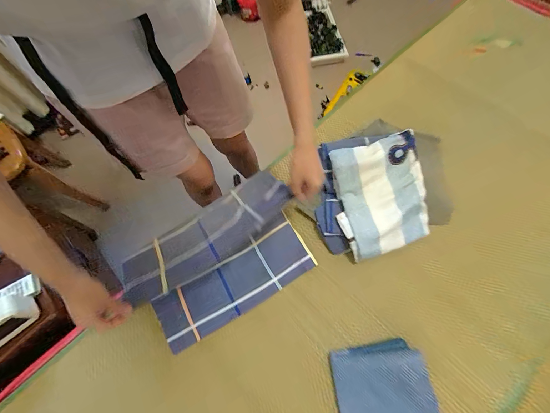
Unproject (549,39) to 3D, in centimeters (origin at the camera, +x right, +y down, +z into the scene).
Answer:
(95.5, -58.1, 89.3)

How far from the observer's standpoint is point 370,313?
58.6 centimetres

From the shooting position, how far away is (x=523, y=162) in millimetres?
990

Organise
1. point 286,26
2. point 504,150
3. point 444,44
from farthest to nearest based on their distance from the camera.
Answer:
point 444,44 → point 504,150 → point 286,26

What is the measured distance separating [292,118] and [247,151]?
0.356 m

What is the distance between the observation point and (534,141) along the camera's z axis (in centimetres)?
96.3

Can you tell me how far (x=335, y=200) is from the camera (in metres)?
0.645

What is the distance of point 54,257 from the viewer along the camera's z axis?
41.1cm

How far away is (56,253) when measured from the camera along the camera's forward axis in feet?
1.358

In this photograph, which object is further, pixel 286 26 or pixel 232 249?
pixel 232 249

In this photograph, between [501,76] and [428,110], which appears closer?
[501,76]

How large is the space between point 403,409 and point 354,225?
362mm

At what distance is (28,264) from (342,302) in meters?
0.580

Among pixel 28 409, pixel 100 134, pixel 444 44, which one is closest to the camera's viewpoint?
pixel 100 134

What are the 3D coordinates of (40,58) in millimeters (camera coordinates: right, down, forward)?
(-327, -206, 369)

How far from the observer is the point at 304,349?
1.851ft

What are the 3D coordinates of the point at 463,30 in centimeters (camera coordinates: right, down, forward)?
(94.4, -88.1, 129.1)

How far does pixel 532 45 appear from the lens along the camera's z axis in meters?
0.951

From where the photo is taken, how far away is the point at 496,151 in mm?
1092

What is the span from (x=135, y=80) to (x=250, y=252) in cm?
41.2

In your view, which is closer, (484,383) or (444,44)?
(484,383)

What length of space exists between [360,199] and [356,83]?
1004mm

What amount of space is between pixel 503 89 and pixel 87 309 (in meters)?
1.526
